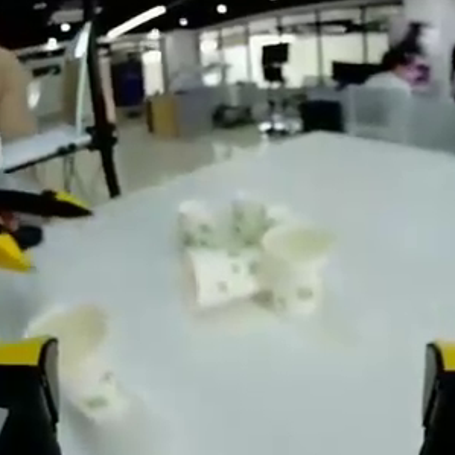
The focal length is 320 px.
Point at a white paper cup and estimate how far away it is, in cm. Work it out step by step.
Pixel: (200, 227)
Opposite edges: (178, 224), (221, 224)
Size in the image = 221 - 178 = 43 px
Actual size ≈ 5.5 cm
Distance from the camera = focal length * actual size / size in the image = 320 * 5.5 / 43 = 40.9 cm
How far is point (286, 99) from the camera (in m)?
5.178
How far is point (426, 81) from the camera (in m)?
2.520
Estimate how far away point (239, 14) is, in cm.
516.7
